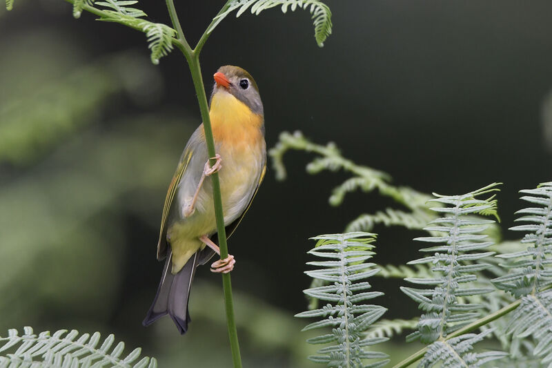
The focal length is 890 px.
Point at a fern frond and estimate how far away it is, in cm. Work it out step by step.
Position in the image: (344, 164)
Edges: (275, 145), (432, 214)
Apparent size = √((432 − 275)² + (214 − 145)²) = 171 px
Physical size ≈ 10.8 cm
Depth = focal length × physical size / apparent size = 890 × 10.8 / 171 = 56.2 cm
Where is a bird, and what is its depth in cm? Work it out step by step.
Position in the image: (196, 191)
Edges: (149, 324), (248, 73)
Apparent size = √((248 − 149)² + (324 − 73)²) = 270 px
Physical size ≈ 14.4 cm
Depth = focal length × physical size / apparent size = 890 × 14.4 / 270 = 47.5 cm
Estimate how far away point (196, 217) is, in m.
0.472
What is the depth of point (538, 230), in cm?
35.0
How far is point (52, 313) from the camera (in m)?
0.661
